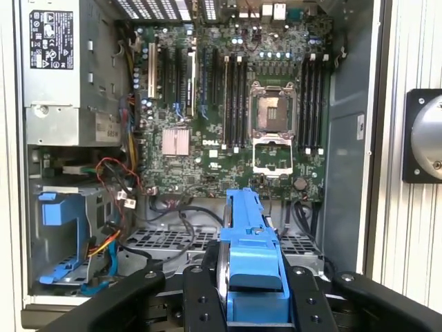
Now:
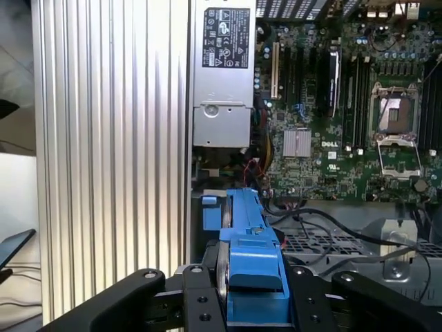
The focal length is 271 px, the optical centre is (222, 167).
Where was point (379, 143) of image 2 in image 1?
[256, 141]
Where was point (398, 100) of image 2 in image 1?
[276, 99]
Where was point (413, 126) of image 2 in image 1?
[292, 124]
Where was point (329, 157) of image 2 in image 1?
[211, 155]
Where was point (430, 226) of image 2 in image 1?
[316, 223]
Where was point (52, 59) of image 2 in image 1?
out of view
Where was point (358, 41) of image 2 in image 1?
[234, 41]
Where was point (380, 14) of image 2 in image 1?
[252, 15]
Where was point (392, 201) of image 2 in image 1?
[276, 199]
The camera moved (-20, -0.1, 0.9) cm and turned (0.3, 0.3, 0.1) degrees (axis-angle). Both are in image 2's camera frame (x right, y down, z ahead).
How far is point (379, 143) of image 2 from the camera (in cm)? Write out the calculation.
In image 1: (256, 141)
Lens distortion: small
Without the rotation = (256, 141) rotated by (-0.3, -0.3, -0.1) degrees = (254, 142)
Shift in x = 254 - 379 = -125 px
Pixels from centre = 254 - 222 = 32 px
Depth = (focal length · move right - pixels from centre · move ahead) / shift = (271 · (-20) - 32 · 0.9) / (-125) = (-5420 - 28.8) / (-125) = -5448.8 / (-125) = 43.6 cm
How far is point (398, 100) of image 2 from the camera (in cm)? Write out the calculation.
In image 1: (276, 99)
Lens distortion: small
Without the rotation = (276, 99) rotated by (-0.3, -0.3, -0.1) degrees = (274, 100)
Shift in x = 274 - 398 = -124 px
Pixels from centre = 274 - 222 = 52 px
Depth = (focal length · move right - pixels from centre · move ahead) / shift = (271 · (-20) - 52 · 0.9) / (-124) = (-5420 - 46.8) / (-124) = -5466.8 / (-124) = 44.1 cm
